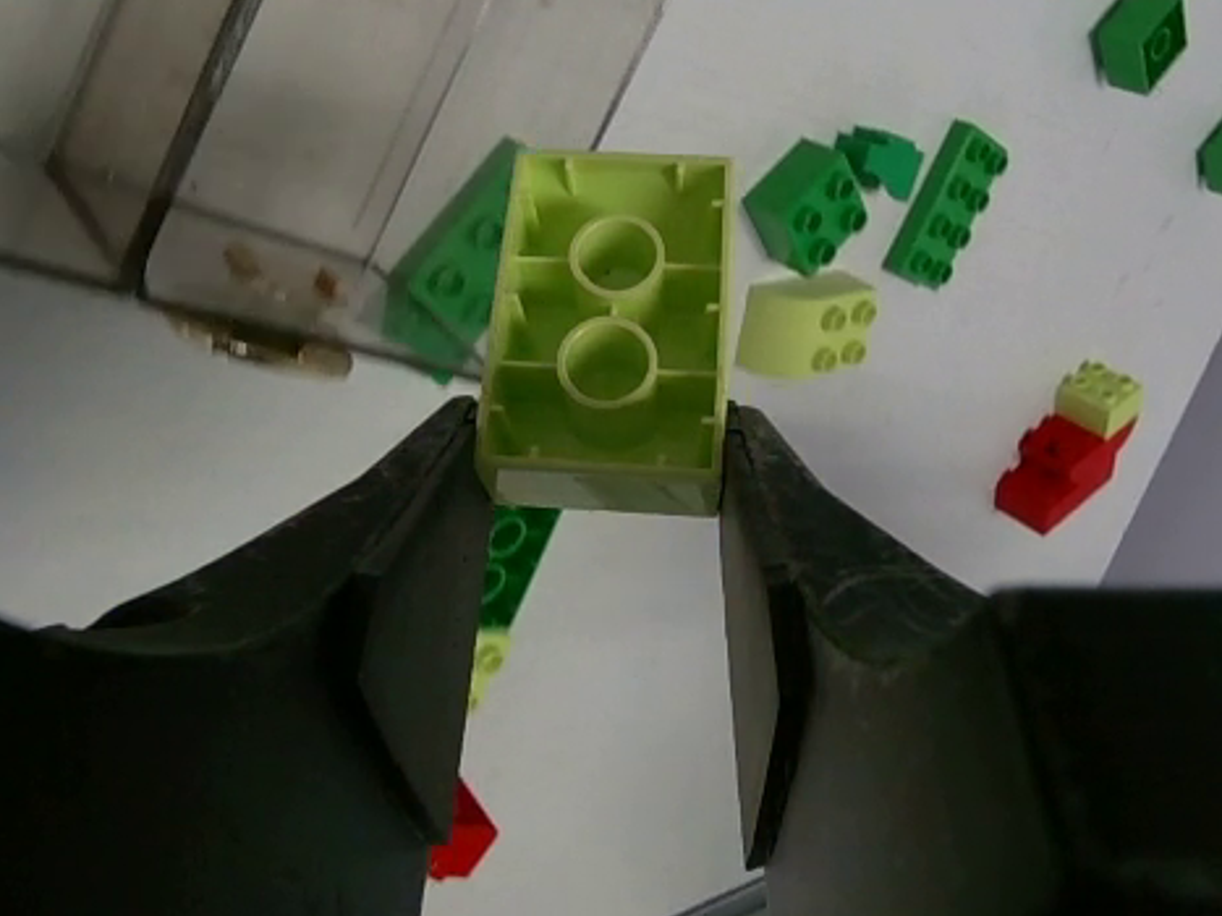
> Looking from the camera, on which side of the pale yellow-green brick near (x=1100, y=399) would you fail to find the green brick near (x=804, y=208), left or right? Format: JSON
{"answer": "right"}
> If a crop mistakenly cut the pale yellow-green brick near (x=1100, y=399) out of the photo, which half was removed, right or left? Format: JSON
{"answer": "right"}
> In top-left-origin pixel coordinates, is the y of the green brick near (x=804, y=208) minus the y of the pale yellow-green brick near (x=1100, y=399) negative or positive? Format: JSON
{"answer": "negative"}
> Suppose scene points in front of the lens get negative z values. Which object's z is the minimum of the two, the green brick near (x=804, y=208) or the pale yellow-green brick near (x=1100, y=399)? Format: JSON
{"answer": "the pale yellow-green brick"}
